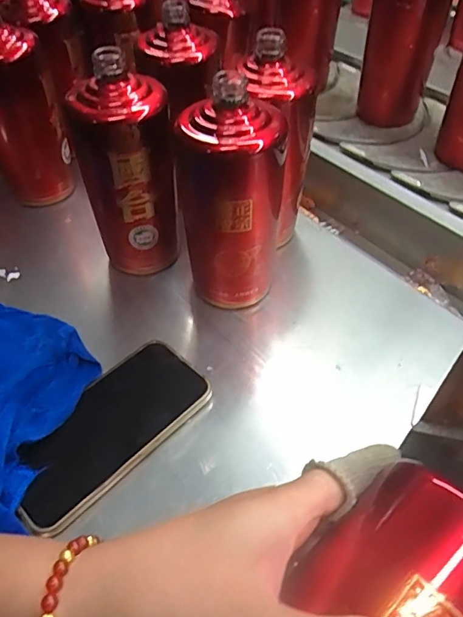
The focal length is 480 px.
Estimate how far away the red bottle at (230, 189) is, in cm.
40.7
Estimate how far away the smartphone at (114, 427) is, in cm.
36.2
